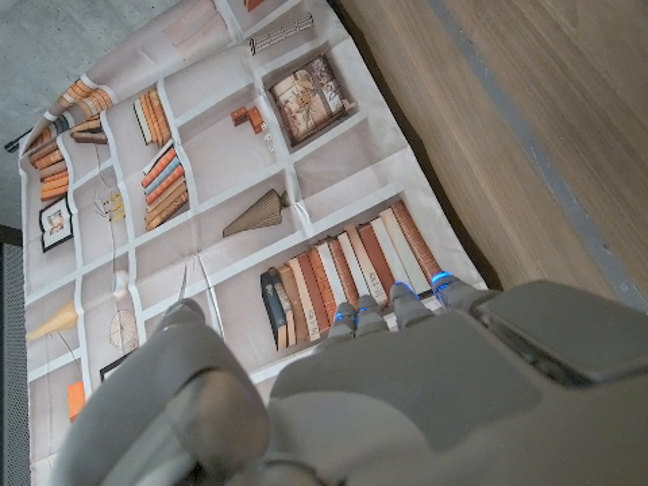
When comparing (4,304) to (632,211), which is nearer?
(632,211)

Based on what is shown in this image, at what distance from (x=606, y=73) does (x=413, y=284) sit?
289mm

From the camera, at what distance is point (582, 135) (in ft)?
0.666

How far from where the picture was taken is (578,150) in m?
0.210

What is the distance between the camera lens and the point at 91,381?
508 mm

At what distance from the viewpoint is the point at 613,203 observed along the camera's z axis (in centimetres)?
20.0

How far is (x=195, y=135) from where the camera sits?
605mm

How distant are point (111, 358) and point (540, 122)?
0.676 meters

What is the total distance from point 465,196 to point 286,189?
278 millimetres

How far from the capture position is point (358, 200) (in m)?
0.487

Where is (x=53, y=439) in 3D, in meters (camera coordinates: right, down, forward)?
(-0.510, 0.340, 0.493)

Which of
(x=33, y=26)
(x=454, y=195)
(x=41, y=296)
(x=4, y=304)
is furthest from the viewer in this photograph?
(x=4, y=304)

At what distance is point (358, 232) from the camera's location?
0.478 m

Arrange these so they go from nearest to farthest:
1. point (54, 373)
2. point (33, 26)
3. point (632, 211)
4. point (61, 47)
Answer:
point (632, 211), point (54, 373), point (33, 26), point (61, 47)

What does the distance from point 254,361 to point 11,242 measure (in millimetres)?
1469

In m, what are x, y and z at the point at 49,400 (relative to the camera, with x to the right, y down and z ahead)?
(-0.540, 0.284, 0.517)

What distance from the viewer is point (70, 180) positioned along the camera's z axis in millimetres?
653

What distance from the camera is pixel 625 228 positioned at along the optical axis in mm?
198

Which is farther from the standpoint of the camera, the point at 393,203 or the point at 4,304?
the point at 4,304

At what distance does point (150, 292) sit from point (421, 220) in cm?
48.9

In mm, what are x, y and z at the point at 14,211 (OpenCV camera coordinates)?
(-1318, -126, 1134)

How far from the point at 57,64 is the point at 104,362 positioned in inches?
30.78
